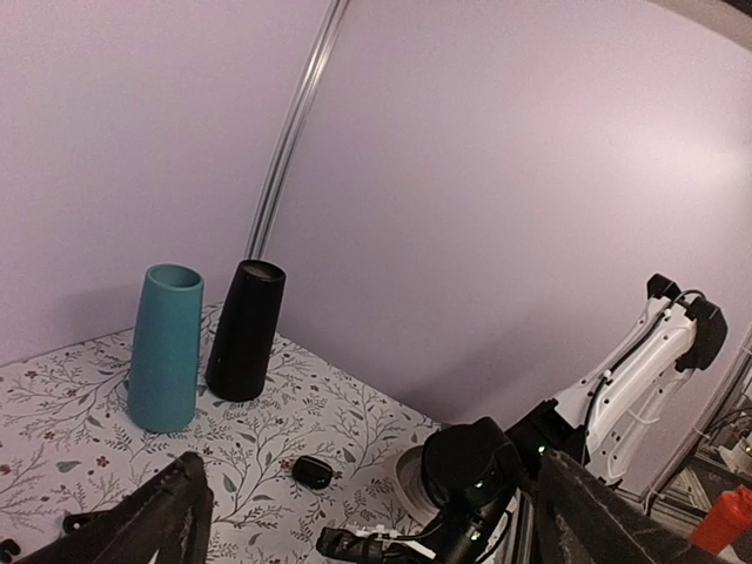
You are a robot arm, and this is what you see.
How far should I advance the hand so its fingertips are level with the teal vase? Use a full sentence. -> The fingertips would come level with the teal vase after a forward move of 28.4 centimeters.
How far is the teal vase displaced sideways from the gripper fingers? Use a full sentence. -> To line the gripper up with the teal vase, it needs to move 23.0 centimeters to the left.
